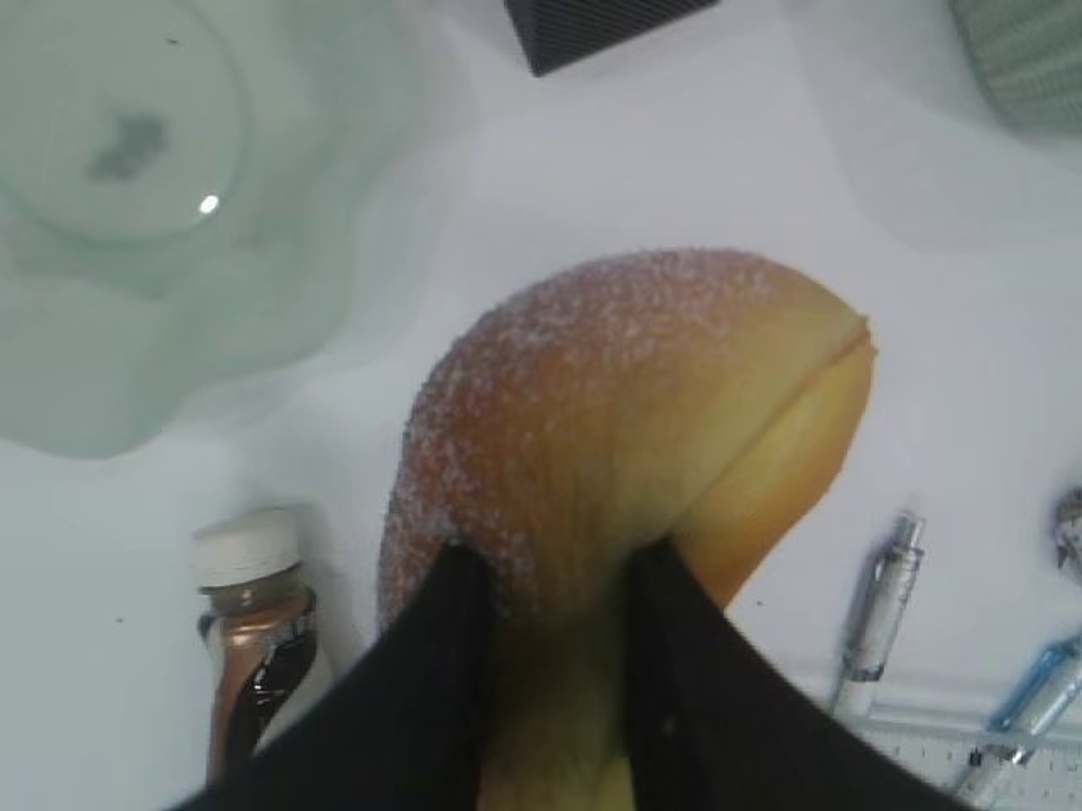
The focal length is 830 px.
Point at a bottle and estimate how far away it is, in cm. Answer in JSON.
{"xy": [257, 629], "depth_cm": 26.2}
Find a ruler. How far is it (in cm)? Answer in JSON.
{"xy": [934, 751], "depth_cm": 31.2}
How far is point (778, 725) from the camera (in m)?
0.073
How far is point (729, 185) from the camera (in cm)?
29.6
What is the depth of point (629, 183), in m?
0.295
